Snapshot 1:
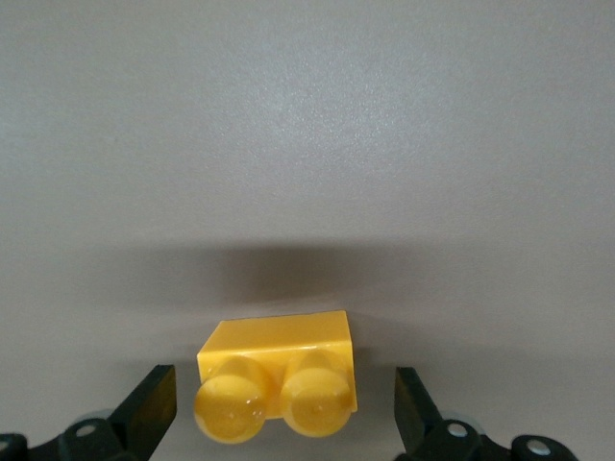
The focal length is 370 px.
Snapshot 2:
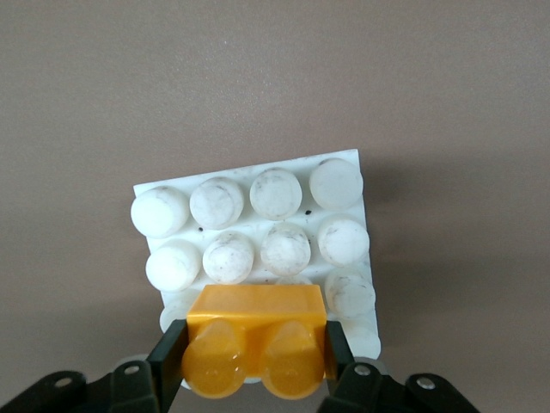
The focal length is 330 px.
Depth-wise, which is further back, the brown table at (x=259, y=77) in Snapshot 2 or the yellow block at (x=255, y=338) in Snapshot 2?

brown table

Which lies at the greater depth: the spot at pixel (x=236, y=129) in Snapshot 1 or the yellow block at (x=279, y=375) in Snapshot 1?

spot at pixel (x=236, y=129) in Snapshot 1

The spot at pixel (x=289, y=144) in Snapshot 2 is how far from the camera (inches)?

7.5

